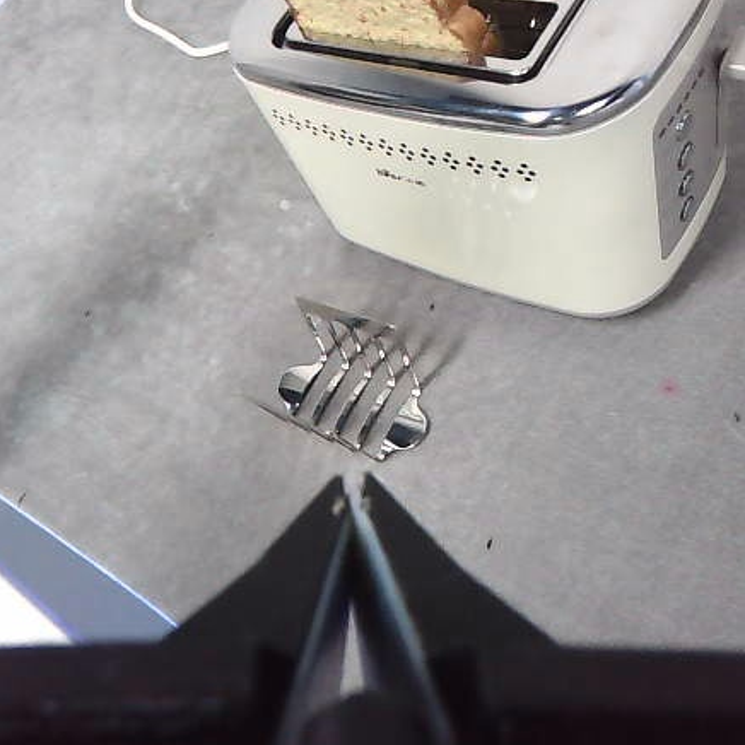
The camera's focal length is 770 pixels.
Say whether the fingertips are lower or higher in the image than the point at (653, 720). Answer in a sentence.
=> In the image, the fingertips appear higher than the point at (653, 720).
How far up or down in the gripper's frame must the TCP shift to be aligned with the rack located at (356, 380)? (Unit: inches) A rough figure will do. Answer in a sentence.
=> The up/down offset of the rack located at (356, 380) from the tool axis, in the gripper's frame, is 5in down.
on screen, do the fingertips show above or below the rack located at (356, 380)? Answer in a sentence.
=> The fingertips appear below the rack located at (356, 380) in the photo.
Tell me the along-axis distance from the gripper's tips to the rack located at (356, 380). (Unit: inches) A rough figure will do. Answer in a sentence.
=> The forward distance from the fingertips along the approach axis to the rack located at (356, 380) is 14in.
